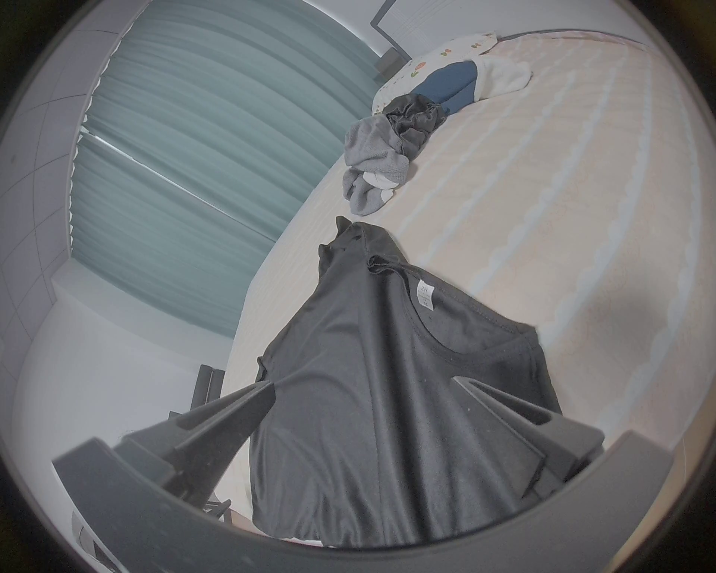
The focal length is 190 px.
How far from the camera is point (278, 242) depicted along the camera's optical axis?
1.259 m

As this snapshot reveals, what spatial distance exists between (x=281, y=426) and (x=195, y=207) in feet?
5.904

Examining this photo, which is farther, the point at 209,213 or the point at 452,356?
the point at 209,213

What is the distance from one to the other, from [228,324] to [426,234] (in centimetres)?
262.5

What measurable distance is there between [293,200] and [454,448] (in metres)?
1.687

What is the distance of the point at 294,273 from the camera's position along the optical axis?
1.930 ft

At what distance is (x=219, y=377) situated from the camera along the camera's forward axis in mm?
1911

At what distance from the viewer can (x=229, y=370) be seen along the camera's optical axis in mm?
822

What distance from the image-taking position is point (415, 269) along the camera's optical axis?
0.199 metres

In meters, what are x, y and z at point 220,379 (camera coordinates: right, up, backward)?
(-1.644, -1.121, -1.891)

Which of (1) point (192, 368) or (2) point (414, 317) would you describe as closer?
(2) point (414, 317)

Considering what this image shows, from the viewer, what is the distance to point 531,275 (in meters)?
0.127

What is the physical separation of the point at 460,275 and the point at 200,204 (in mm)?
1889

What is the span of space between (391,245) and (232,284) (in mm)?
2053

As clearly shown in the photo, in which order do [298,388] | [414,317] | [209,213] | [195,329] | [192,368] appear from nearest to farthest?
[414,317]
[298,388]
[209,213]
[192,368]
[195,329]

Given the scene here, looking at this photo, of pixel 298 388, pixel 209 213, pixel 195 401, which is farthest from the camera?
pixel 195 401

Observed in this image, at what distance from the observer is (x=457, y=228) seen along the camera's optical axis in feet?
0.674

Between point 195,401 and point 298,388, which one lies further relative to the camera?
point 195,401

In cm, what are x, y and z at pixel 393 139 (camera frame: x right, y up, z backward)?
(7.6, 30.3, -33.6)

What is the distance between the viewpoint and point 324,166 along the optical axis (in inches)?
52.72

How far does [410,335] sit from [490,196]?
184 mm

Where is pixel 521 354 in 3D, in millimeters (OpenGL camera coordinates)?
(117, -48, -108)

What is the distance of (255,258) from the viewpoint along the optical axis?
5.559ft
